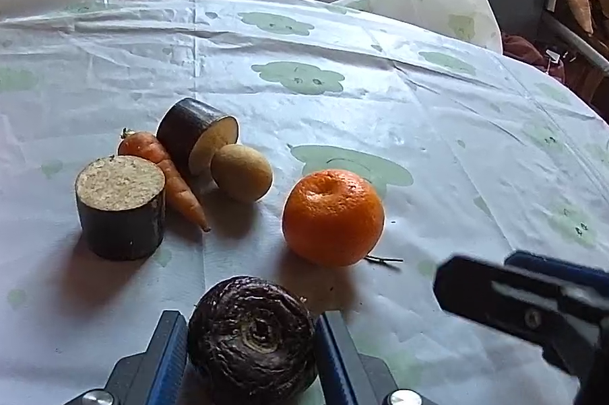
To set a block down between the pale round fruit at (242, 171) and the carrot in the image, which side of the carrot should it go on, left or right?
Right
After turning the image 90 degrees clockwise, is the pale round fruit at (242, 171) below or above the carrot?
Below
